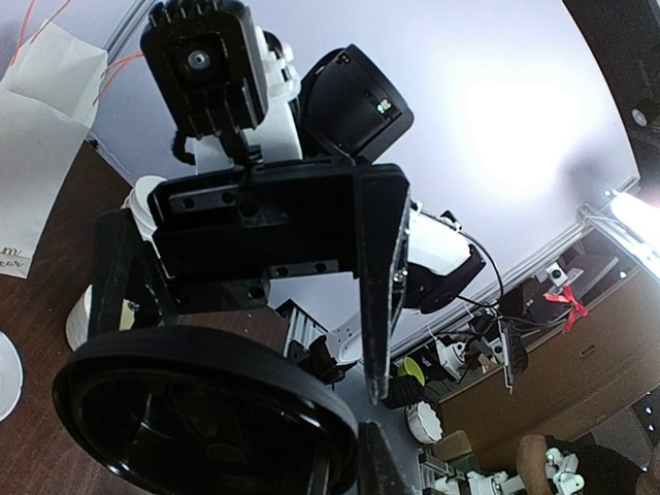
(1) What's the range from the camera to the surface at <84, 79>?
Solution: 34.9 cm
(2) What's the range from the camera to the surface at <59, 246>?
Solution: 42.7 cm
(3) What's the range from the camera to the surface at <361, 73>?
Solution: 17.9 cm
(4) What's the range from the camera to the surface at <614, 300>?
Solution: 224.1 cm
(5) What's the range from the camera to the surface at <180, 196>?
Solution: 14.5 cm
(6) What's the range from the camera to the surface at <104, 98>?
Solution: 60.1 cm
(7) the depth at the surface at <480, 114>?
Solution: 63.0 cm
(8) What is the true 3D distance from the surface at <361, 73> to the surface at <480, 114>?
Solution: 56.0 cm
